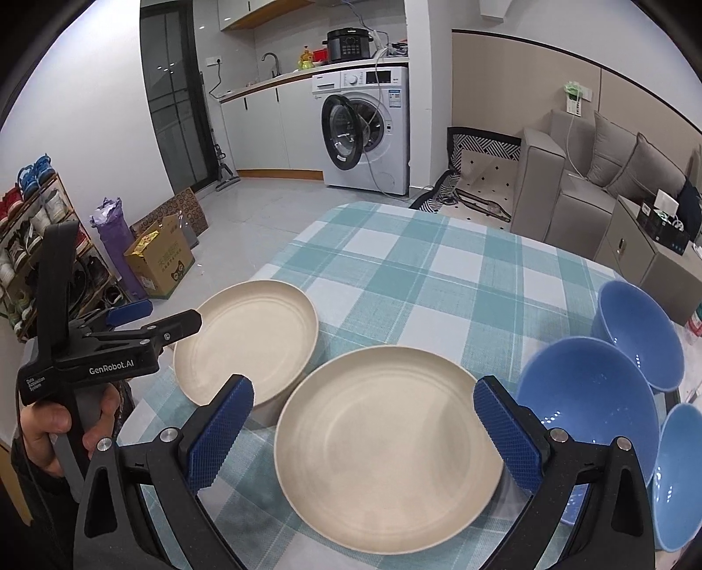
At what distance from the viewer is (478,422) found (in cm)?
21.5

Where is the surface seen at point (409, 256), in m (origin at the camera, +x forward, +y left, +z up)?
(0.426, -0.074, 0.076)

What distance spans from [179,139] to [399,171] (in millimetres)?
1945

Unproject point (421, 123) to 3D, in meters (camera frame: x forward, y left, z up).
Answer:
(1.228, -0.324, 1.003)

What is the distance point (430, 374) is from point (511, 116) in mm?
1919

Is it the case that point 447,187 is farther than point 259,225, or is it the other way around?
point 447,187

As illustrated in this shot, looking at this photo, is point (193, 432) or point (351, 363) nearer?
point (193, 432)

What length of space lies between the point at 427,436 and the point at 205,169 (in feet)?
8.997

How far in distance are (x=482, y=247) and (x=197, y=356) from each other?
47.8cm

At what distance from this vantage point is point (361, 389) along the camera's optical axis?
0.859 ft

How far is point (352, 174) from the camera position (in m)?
1.624

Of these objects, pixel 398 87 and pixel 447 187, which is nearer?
pixel 398 87

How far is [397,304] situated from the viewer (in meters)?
0.353

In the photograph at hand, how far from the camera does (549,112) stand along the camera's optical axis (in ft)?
3.608

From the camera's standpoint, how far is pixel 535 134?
1068 millimetres

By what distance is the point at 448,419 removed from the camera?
23.1 centimetres

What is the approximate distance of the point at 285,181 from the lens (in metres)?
2.026

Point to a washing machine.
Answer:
[363,131]
